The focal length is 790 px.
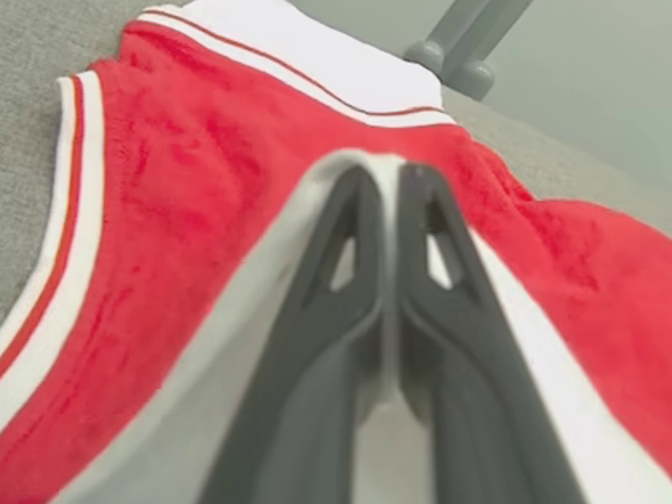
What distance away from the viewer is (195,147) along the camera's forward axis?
0.26 meters

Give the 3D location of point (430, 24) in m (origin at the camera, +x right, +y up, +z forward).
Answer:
(0.084, 0.204, 0.670)

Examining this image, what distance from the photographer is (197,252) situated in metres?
0.24

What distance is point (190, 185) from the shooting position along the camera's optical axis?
0.829 feet

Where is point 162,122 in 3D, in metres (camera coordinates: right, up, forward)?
(-0.059, 0.045, 0.263)

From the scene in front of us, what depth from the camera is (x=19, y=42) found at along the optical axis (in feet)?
0.87

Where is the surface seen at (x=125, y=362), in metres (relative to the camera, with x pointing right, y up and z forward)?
(-0.055, -0.028, 0.210)

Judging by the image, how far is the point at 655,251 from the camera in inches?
14.30

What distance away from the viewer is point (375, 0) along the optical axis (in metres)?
0.65

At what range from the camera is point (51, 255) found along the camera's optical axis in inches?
8.67

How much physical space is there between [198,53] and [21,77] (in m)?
0.07

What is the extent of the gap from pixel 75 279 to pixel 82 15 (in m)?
0.13

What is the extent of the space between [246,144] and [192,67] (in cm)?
4.3

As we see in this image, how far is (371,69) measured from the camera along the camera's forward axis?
367 mm

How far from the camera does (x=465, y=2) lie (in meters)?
0.65

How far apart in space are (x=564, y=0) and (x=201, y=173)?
0.49 m
